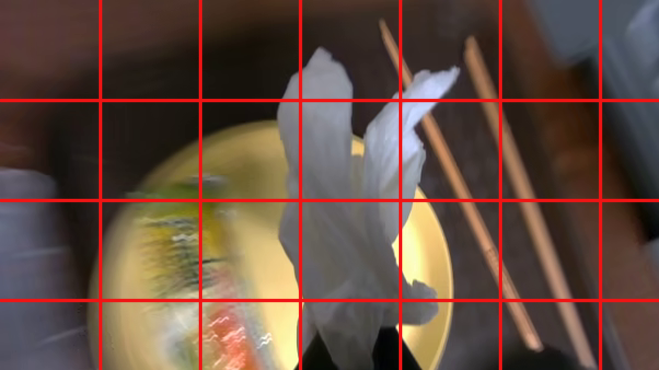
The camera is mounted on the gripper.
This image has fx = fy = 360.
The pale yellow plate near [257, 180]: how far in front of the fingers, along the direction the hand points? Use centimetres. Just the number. 12.5
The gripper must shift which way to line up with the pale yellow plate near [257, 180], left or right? left
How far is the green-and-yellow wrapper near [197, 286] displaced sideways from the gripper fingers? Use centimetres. left 8.2
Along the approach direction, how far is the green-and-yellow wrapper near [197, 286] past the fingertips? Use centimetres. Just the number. 7.7
